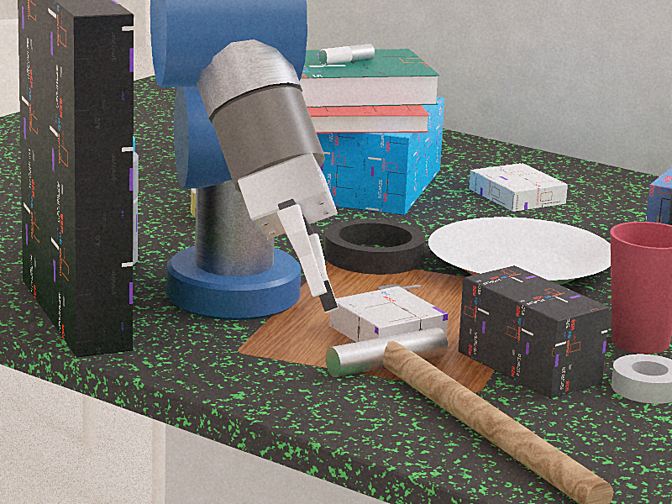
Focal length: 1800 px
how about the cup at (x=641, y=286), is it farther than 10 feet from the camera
no

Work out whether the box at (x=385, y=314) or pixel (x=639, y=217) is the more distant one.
The farther one is pixel (x=639, y=217).

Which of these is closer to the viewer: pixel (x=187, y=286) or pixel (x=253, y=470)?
Pixel (x=187, y=286) is closest.

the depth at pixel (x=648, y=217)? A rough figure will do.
6 feet.

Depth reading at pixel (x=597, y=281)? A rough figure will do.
About 6 feet.

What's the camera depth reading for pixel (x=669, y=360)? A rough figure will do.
Approximately 5 feet.

